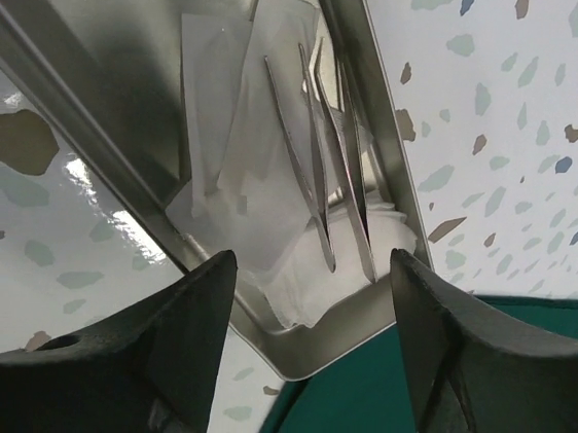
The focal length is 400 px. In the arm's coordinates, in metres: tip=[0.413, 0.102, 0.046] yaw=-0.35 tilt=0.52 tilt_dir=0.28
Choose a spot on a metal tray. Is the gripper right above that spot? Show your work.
Metal tray: pixel (93, 8)
Going straight down, the gripper lands at: (289, 218)
Error right in the image ≈ -0.053 m
Error up in the image ≈ 0.083 m
Image right, in the arm's axes = (cos(yaw), sin(yaw)) = (cos(-0.35), sin(-0.35)) = (0.939, -0.343)
Image up, in the arm's axes = (-sin(yaw), cos(yaw)) = (0.343, 0.939)
Move = error right × image right + error up × image up = -0.053 × (0.939, -0.343) + 0.083 × (0.343, 0.939) = (-0.021, 0.096) m
Goal = tip + move = (0.413, 0.102) + (-0.021, 0.096) = (0.392, 0.198) m
Distance to move = √((-0.021)² + 0.096²) = 0.098 m
Lined up (within 0.02 m)? 0.098 ≥ 0.02, so no
